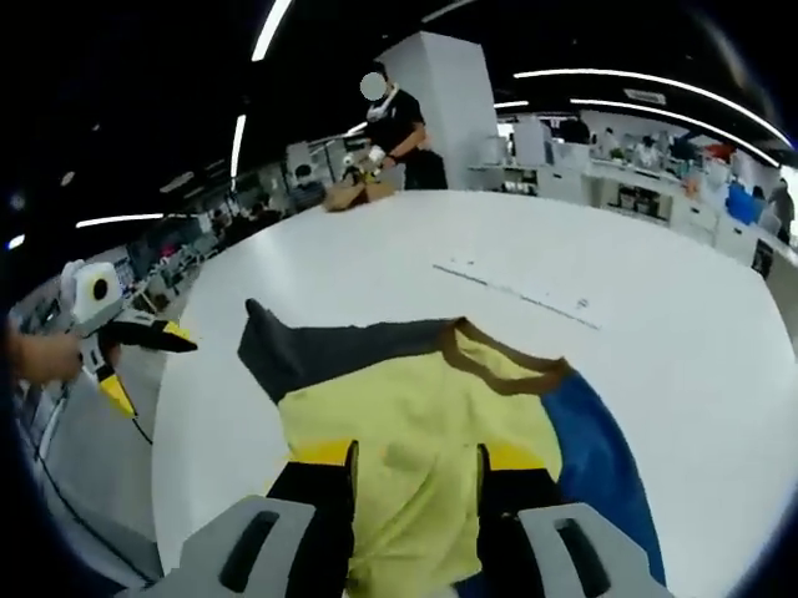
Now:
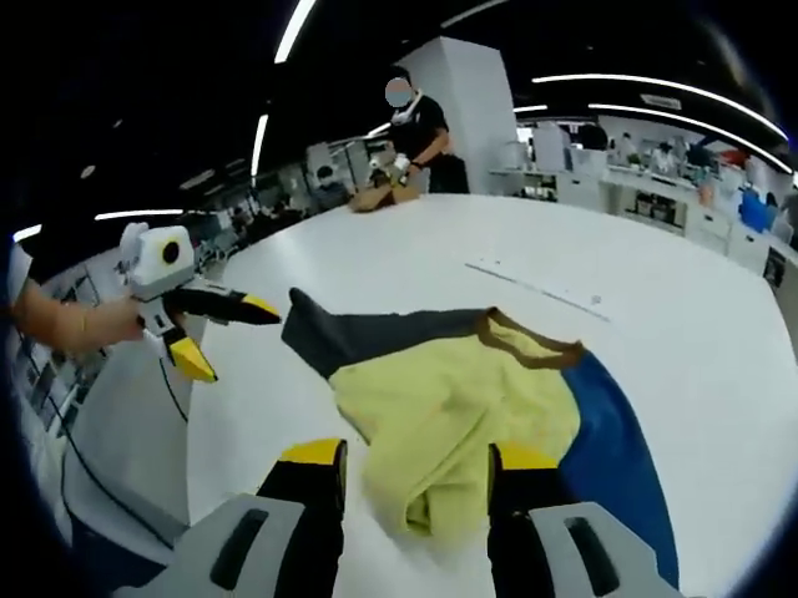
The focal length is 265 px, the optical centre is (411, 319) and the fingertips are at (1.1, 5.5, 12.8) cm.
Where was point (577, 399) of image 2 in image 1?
[559, 433]
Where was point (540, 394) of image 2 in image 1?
[514, 427]
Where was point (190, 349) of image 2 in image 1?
[115, 386]
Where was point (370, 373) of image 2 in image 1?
[321, 399]
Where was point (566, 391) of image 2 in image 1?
[546, 423]
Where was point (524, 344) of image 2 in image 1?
[496, 363]
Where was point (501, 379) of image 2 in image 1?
[467, 409]
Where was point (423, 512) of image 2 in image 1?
[366, 577]
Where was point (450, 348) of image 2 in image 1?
[411, 368]
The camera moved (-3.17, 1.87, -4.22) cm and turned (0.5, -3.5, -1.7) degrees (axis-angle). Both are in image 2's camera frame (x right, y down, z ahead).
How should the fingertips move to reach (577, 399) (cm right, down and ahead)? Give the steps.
Match in image 1: (559, 433)
Lens distortion: too large to triangulate
Depth ≈ 19.9 cm
Right of the camera ≈ 15.2 cm
Down from the camera ≈ 7.3 cm
From the fingertips = (right, down, depth) - fingertips = (15.2, 7.3, 19.9) - (1.1, 5.5, 12.8) = (14.1, 1.8, 7.1) cm
Is that point where the fingertips would close? no
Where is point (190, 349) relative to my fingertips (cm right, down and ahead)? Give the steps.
Match in image 1: (115, 386)
Lens distortion: too large to triangulate
Depth ≈ 14.3 cm
Right of the camera ≈ -16.2 cm
Down from the camera ≈ 2.2 cm
From the fingertips = (right, down, depth) - fingertips = (-16.2, 2.2, 14.3) - (1.1, 5.5, 12.8) = (-17.3, -3.3, 1.5) cm
Is that point where the fingertips would close? no
